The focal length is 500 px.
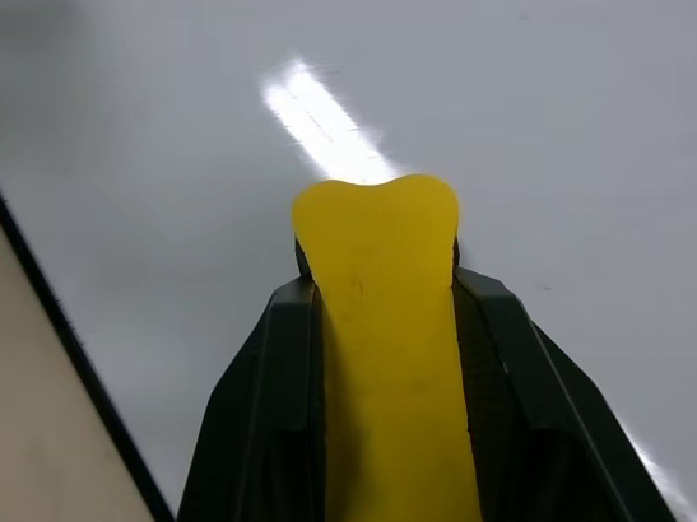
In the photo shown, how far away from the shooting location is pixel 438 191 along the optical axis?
100 mm

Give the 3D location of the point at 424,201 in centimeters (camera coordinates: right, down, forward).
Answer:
(1.5, -1.2, 9.8)

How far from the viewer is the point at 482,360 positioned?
0.250ft

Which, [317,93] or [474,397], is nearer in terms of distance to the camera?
[474,397]

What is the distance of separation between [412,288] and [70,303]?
0.096 meters

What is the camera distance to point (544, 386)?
0.067 m

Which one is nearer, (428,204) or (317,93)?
(428,204)

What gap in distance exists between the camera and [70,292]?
0.437 ft

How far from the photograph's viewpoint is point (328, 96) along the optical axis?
0.137 meters

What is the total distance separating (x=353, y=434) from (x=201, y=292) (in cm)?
6.4

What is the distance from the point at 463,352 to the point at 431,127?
0.069 m

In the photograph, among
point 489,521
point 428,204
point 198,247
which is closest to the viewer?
point 489,521

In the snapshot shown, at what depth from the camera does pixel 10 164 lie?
0.471 feet

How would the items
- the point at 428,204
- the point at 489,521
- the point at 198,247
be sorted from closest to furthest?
the point at 489,521
the point at 428,204
the point at 198,247

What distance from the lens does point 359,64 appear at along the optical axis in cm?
13.8

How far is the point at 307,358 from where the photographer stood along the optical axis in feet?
0.232

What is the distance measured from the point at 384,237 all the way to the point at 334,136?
0.166 ft

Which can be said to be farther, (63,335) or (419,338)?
(63,335)

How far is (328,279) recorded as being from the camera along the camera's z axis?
0.301 feet

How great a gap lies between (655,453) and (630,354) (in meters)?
0.021

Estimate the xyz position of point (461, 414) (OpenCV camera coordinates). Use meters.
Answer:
(0.018, 0.025, 0.083)

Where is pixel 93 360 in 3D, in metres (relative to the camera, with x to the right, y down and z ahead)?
(-0.066, 0.026, 0.129)

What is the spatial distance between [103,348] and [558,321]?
113mm
